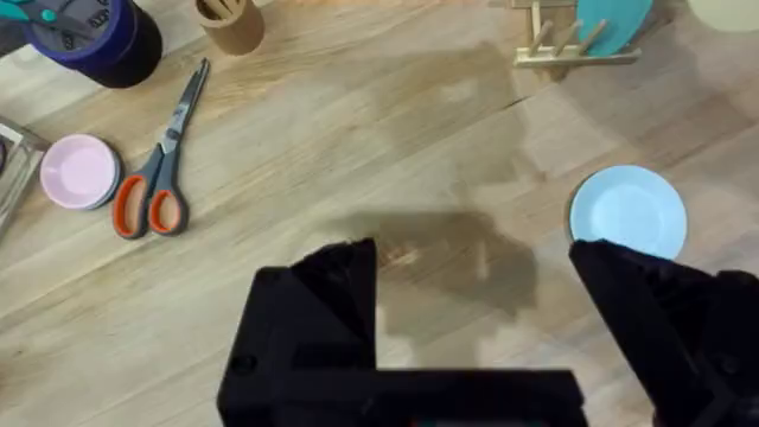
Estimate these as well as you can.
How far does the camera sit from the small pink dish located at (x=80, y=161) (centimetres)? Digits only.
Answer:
46.5
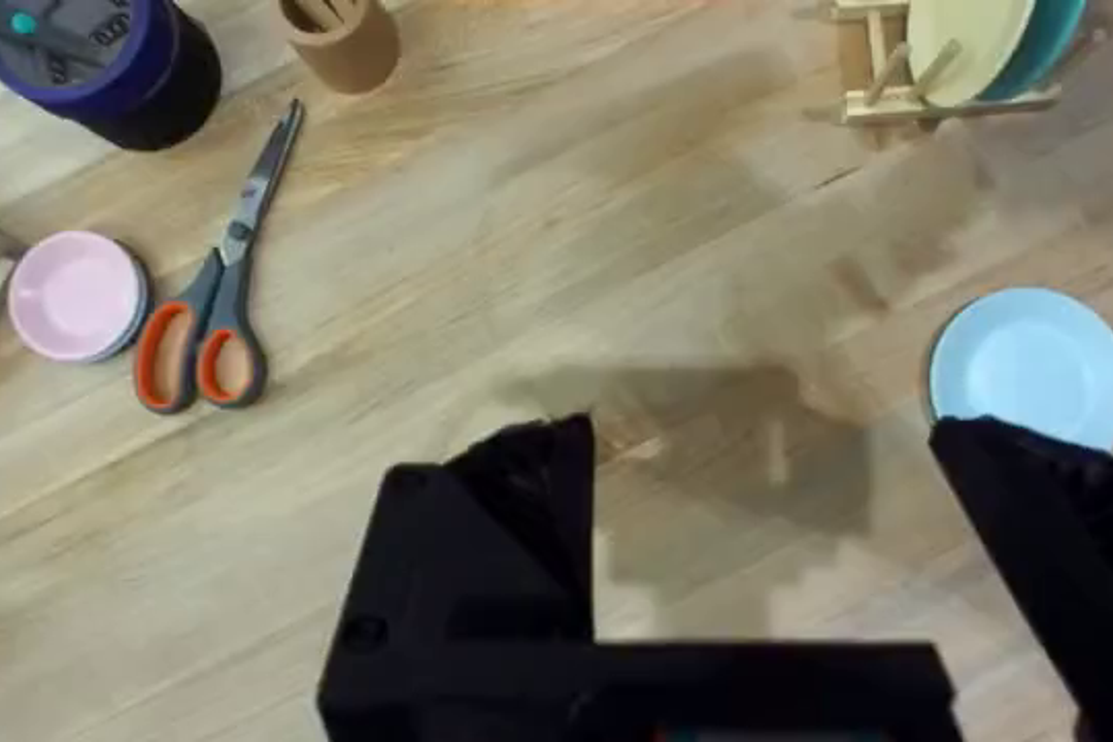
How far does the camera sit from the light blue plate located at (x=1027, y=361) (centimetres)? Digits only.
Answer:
44.1
